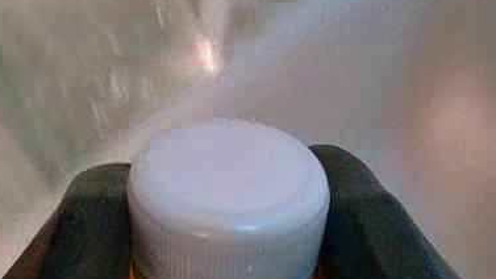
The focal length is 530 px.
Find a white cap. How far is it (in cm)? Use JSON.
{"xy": [228, 195], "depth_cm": 6.8}
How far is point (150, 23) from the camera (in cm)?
41.7
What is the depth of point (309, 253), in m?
0.068
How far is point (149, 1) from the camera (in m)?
0.413
